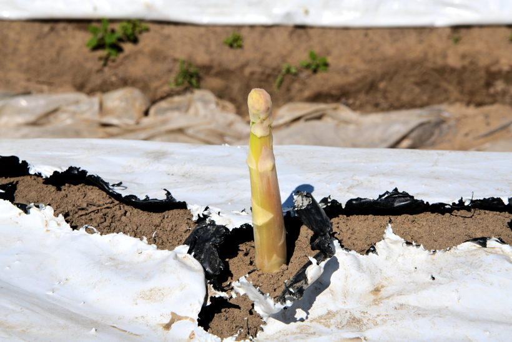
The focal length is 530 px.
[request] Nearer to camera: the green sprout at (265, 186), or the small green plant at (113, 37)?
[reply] the green sprout
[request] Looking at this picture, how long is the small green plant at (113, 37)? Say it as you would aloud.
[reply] one hundred nineteen millimetres
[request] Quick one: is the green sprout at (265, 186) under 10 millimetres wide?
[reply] no
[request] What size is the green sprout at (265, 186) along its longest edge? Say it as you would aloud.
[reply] one hundred forty-six millimetres
